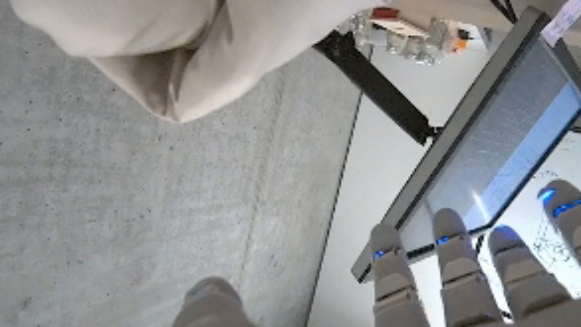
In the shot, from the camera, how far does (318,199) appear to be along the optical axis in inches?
89.56

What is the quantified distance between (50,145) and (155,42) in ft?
3.136

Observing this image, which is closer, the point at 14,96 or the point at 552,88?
the point at 552,88

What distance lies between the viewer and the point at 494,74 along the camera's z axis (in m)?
0.483

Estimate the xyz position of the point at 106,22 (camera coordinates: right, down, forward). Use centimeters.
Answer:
(-6.7, -4.7, 18.5)

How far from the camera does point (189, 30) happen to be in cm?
21.2

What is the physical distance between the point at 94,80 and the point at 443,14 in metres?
0.875

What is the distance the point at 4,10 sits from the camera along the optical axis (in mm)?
914

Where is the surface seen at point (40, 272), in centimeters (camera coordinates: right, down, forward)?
(-57.2, 24.3, 111.1)

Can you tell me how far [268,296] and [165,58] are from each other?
6.527ft

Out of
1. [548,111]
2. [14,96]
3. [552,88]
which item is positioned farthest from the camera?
[14,96]

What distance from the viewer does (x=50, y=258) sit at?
3.692 ft

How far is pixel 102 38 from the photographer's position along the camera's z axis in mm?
191

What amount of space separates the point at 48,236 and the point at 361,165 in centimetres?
157.8

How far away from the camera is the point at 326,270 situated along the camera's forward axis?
250.2cm

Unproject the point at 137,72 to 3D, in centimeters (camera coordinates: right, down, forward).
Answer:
(-6.8, -3.7, 22.2)

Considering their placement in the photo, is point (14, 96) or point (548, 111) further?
point (14, 96)

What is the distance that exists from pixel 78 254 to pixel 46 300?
0.119 meters

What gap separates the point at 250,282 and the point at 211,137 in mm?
735

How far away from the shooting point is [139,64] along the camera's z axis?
0.222 metres

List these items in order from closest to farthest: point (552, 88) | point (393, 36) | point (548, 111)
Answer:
point (552, 88) < point (548, 111) < point (393, 36)

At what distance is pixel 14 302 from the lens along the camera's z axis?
42.56 inches
